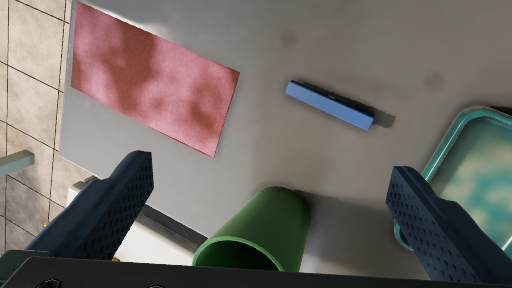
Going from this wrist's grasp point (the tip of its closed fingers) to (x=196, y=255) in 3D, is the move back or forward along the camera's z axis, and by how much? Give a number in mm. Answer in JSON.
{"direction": "forward", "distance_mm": 82}

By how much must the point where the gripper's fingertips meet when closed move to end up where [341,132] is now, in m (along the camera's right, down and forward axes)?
(0.064, -0.025, 0.122)

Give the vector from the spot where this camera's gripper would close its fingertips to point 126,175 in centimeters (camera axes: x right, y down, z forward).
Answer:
(-5.8, -0.3, -2.6)

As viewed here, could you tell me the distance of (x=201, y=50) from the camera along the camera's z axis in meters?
0.306

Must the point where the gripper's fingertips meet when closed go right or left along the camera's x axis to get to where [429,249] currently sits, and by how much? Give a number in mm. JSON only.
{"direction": "right", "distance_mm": 54}

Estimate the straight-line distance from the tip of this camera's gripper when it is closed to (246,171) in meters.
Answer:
0.166

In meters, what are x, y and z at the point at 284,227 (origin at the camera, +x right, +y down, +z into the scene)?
(0.021, 0.063, 0.259)

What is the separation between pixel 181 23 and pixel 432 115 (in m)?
0.220

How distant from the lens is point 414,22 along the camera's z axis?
244 mm

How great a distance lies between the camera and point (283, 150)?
1.011 ft

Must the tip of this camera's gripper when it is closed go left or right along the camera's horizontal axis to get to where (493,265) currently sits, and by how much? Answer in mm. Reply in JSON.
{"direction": "right", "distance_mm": 60}

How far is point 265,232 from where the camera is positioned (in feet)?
0.791

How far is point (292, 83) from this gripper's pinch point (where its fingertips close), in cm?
13.3

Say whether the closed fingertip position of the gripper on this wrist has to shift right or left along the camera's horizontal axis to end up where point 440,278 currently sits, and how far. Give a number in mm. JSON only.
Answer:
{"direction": "right", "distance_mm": 53}

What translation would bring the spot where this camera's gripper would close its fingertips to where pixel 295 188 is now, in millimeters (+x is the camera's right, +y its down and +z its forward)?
(29, 25, 152)

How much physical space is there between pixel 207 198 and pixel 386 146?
0.181 metres

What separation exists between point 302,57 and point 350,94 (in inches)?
1.91

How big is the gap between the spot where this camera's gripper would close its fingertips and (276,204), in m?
0.126

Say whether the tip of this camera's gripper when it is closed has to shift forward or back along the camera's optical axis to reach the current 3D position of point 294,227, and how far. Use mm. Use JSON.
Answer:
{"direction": "forward", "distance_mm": 107}

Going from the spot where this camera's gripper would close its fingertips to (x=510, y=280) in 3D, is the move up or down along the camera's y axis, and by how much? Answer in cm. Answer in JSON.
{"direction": "down", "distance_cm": 2.1}
